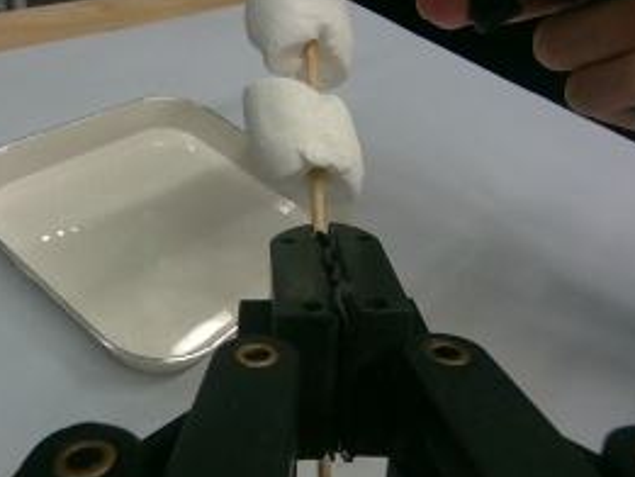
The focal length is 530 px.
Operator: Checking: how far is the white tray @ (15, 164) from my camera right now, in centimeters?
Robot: The depth is 25.1 centimeters.
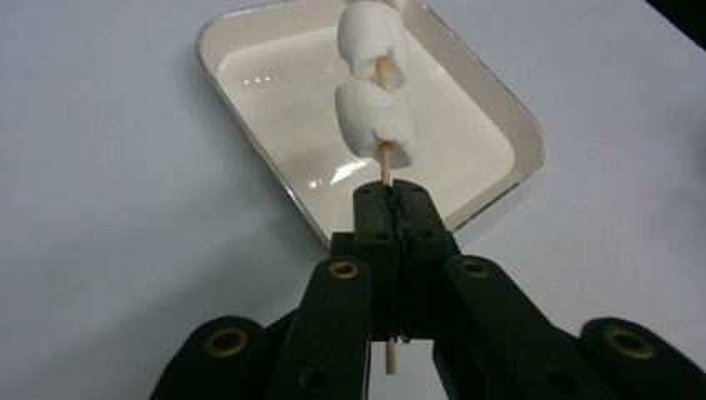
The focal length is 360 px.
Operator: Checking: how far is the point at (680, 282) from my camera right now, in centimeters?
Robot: The depth is 20.6 centimeters.
